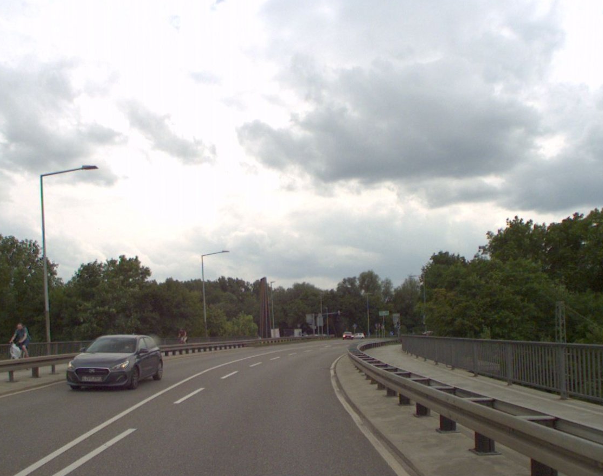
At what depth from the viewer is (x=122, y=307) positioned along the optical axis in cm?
4423

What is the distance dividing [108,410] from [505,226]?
77.5 metres

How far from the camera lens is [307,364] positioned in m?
23.4

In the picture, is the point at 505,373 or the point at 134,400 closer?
the point at 134,400

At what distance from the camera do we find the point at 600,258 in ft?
238

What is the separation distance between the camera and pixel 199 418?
867 cm

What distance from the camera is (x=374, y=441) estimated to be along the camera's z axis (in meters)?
6.99

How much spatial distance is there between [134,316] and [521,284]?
142 feet

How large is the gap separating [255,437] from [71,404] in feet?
16.3

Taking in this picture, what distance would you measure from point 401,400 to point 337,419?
1698mm

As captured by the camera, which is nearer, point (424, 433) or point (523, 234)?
point (424, 433)

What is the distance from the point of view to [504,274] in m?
63.6

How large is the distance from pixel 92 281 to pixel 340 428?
43622mm

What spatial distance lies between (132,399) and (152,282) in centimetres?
3991

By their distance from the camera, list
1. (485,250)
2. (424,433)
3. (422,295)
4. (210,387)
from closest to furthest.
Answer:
(424,433), (210,387), (422,295), (485,250)

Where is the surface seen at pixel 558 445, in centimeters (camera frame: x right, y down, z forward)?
(188, 153, 394)

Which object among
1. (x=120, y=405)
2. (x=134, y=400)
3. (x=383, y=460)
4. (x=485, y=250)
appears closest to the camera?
(x=383, y=460)

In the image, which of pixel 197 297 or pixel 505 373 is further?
pixel 197 297

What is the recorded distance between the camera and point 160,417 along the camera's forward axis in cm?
857

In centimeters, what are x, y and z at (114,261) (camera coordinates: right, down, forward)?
(-1791, 217, 4843)

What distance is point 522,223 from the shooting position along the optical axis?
7657 cm

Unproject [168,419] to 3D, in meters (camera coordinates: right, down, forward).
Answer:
(-2.28, 3.03, 8.40)

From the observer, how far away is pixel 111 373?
42.5 ft
